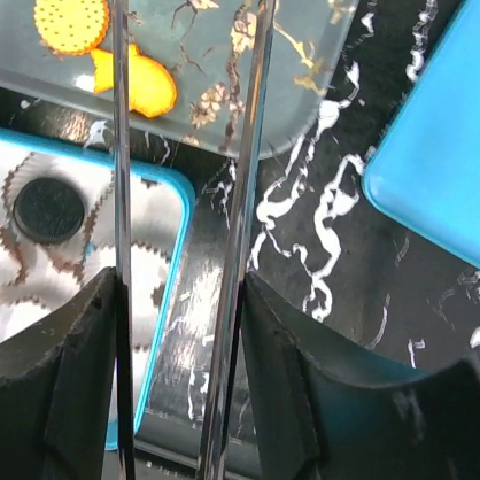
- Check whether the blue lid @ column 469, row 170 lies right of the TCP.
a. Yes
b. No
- a. Yes
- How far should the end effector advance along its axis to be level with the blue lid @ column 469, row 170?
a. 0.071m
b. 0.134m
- b. 0.134m
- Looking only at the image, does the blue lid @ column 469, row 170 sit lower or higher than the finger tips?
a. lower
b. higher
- b. higher
